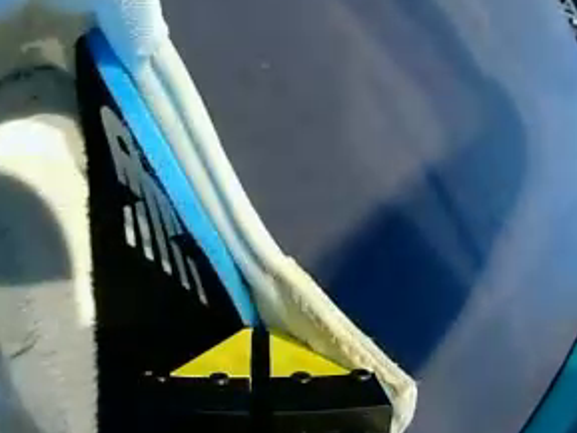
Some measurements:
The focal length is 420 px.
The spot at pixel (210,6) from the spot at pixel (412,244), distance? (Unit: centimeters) About 18cm.
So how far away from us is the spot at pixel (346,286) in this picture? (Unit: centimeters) The spot at pixel (346,286) sits about 22cm away.
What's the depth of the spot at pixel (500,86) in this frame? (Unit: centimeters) Close to 34cm.
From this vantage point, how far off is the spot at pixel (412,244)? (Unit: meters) Its depth is about 0.25m.
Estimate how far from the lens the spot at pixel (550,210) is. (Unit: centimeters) The spot at pixel (550,210) sits about 37cm away.
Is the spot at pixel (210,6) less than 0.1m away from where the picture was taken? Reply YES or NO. NO
